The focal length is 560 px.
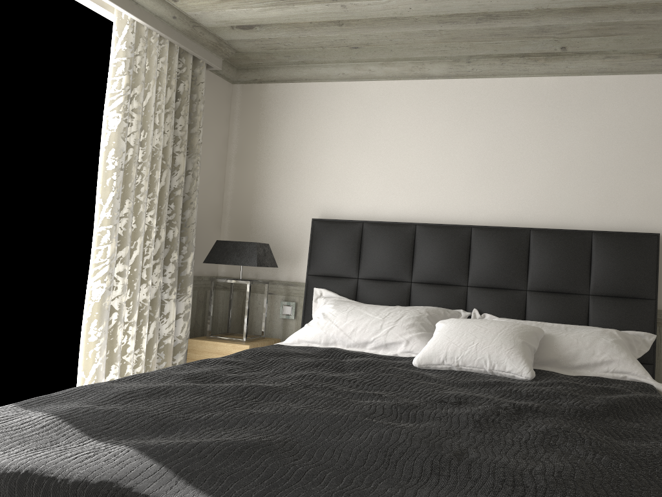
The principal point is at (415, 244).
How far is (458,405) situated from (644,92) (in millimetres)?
2663

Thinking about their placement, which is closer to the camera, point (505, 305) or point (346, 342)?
point (346, 342)

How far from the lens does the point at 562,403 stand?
2275 millimetres

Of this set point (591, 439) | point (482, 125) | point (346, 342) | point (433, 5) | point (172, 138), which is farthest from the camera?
point (482, 125)

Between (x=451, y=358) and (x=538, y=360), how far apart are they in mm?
533

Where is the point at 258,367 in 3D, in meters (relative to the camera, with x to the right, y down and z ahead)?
(-0.77, 0.60, 2.75)

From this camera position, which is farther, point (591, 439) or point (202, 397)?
point (202, 397)

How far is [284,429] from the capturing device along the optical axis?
1.72 metres

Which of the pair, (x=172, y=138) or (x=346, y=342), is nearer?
(x=346, y=342)

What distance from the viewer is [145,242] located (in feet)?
11.7

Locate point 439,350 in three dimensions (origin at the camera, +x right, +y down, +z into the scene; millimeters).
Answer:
(126, 554, 2954)

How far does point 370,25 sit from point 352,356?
2019mm

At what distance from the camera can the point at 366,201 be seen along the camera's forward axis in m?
4.21

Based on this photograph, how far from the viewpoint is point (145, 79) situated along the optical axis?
3455 millimetres

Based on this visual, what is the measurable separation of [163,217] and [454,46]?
7.26 feet

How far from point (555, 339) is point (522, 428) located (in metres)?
1.35

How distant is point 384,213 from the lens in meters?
4.16

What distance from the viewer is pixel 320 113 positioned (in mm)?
4346

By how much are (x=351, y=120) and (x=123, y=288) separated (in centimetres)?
196

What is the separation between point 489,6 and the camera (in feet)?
10.4

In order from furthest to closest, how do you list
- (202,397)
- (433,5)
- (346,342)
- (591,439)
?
(346,342), (433,5), (202,397), (591,439)

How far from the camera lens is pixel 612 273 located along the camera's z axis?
11.8ft

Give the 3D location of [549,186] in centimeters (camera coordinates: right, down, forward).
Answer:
(92, -40, 388)
